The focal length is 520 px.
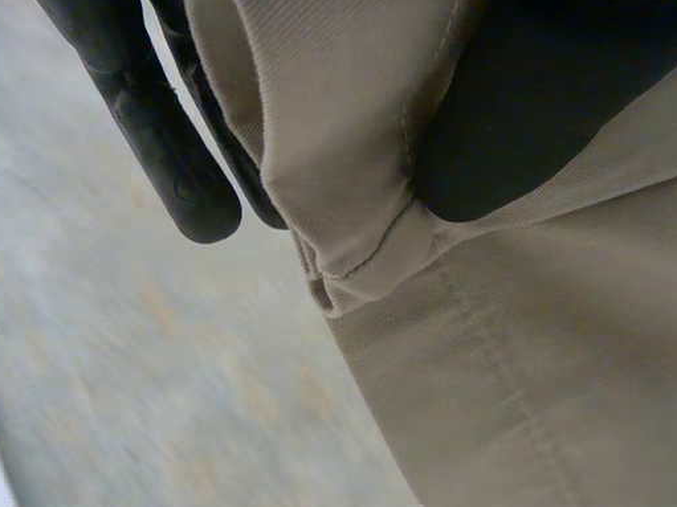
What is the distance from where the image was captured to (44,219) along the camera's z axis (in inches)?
25.69

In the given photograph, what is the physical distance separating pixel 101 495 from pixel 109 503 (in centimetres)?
1.2

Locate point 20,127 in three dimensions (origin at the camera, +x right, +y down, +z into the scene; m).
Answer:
(-0.427, -0.169, 0.691)

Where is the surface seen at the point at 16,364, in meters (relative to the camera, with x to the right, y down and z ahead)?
(-0.372, 0.129, 0.606)

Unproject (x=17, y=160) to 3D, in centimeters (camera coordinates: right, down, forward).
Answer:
(-42.1, -12.2, 67.9)

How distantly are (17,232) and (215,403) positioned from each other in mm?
338

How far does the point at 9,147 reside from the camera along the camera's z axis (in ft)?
2.248

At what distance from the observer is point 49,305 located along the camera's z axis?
0.621 metres

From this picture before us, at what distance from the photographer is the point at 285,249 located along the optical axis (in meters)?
0.607

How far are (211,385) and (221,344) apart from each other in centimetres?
4.5

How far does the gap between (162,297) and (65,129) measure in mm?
277

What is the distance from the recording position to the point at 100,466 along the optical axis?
1.857 feet

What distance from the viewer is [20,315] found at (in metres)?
0.622

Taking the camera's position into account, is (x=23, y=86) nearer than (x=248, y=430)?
No

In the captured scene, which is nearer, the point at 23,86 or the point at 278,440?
the point at 278,440

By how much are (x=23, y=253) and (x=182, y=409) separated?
286 mm

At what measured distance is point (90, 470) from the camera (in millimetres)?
566

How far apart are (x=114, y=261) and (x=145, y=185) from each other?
0.329 ft

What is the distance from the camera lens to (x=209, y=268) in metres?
0.611

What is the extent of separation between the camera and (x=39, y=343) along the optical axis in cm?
61.0
